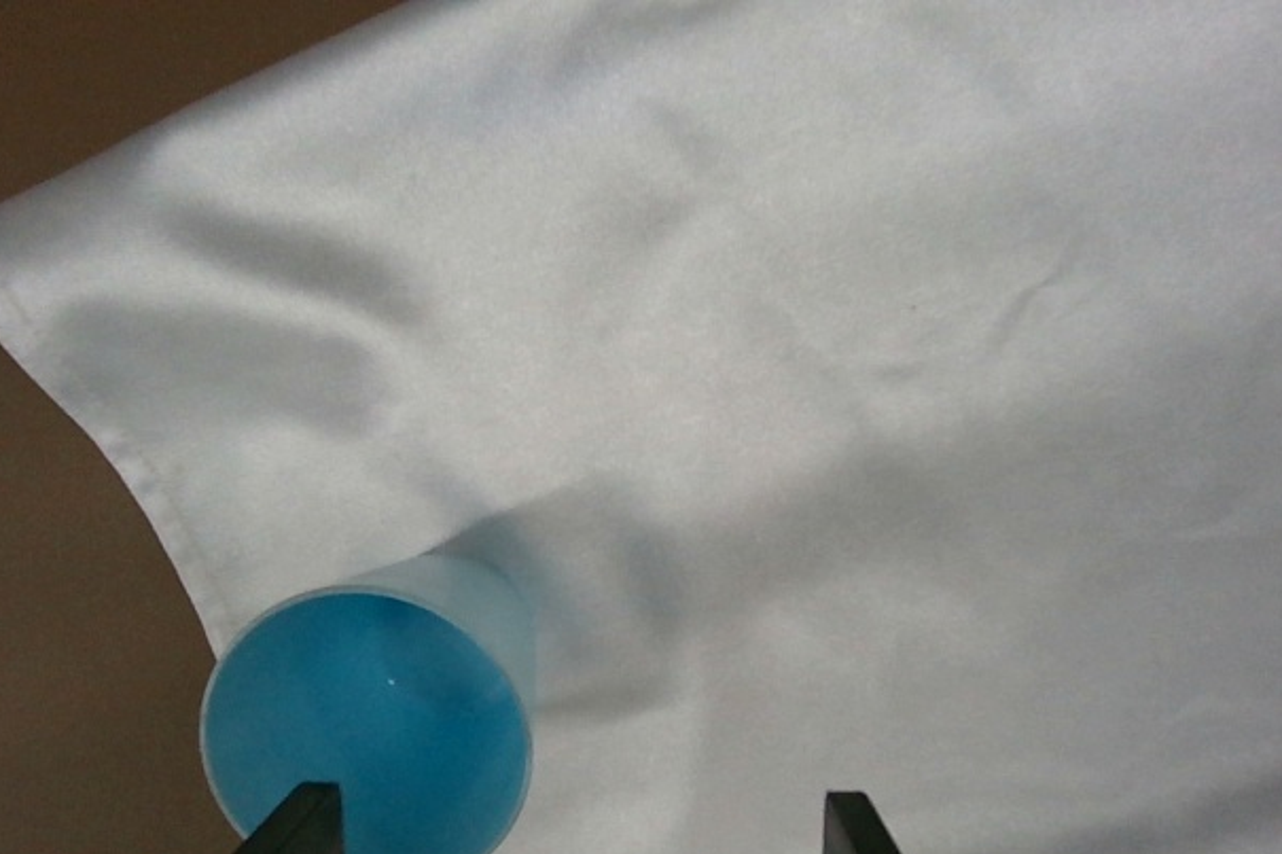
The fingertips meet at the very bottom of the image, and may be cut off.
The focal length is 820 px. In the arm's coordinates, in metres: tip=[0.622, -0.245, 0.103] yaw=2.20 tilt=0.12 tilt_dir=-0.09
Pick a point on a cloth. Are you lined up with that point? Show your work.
Cloth: at (844, 348)
Going straight down, the gripper lands at: (629, 655)
Offset right in the picture: about 0.065 m
Offset up in the picture: about 0.095 m
Picture right, in the arm's axes = (cos(yaw), sin(yaw)) = (cos(2.20), sin(2.20)) = (-0.589, 0.808)
Picture up, in the arm's axes = (-sin(yaw), cos(yaw)) = (-0.808, -0.589)
Move = offset right * picture right + offset up * picture up = 0.065 * (-0.589, 0.808) + 0.095 * (-0.808, -0.589) = (-0.115, -0.003) m
Target = tip + move = (0.622, -0.245) + (-0.115, -0.003) = (0.507, -0.248) m
Length of the move = sqrt((-0.115)^2 + (-0.003)^2) = 0.115 m
Lined up (within 0.02 m)? 0.115 >= 0.02, so no
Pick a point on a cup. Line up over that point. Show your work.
Cup: at (382, 683)
Going straight down, the gripper lands at: (629, 655)
Offset right in the picture: about -0.080 m
Offset up in the picture: about -0.008 m
Picture right, in the arm's axes = (cos(yaw), sin(yaw)) = (cos(2.20), sin(2.20)) = (-0.589, 0.808)
Picture up, in the arm's axes = (-sin(yaw), cos(yaw)) = (-0.808, -0.589)
Move = offset right * picture right + offset up * picture up = -0.080 * (-0.589, 0.808) + (-0.008) * (-0.808, -0.589) = (0.054, -0.060) m
Target = tip + move = (0.622, -0.245) + (0.054, -0.060) = (0.676, -0.305) m
Length of the move = sqrt(0.054^2 + (-0.060)^2) = 0.081 m
Lined up before the move (within 0.02 m)? 0.081 >= 0.02, so no
